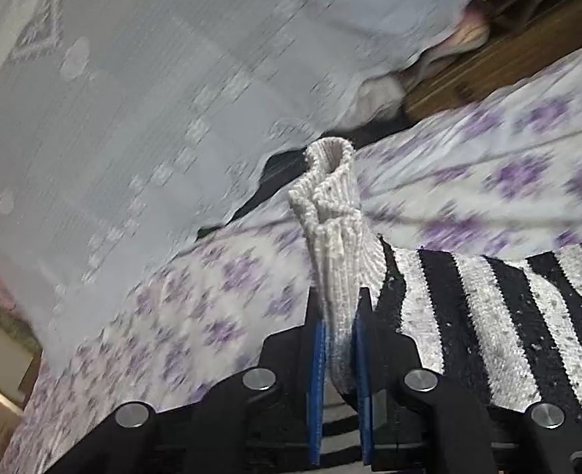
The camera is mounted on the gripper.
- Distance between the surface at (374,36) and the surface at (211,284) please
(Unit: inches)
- approx. 16.6 in
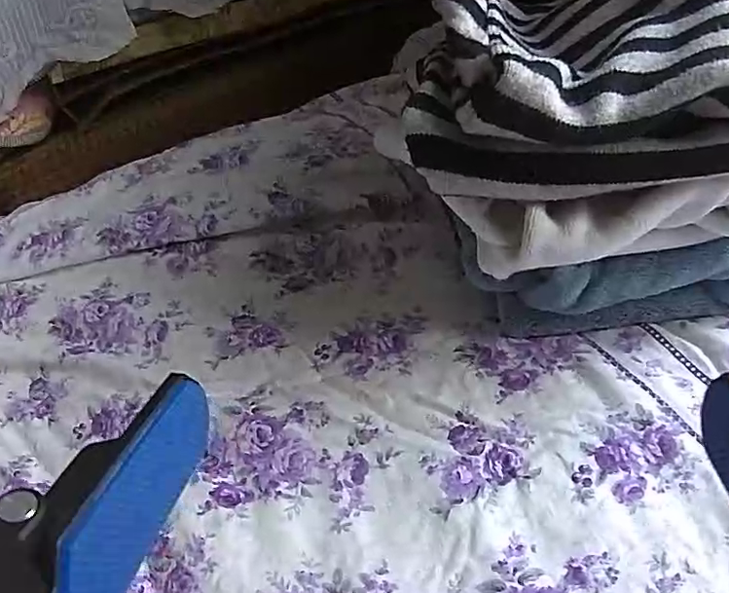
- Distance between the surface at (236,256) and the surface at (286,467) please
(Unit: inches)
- approx. 7.0 in
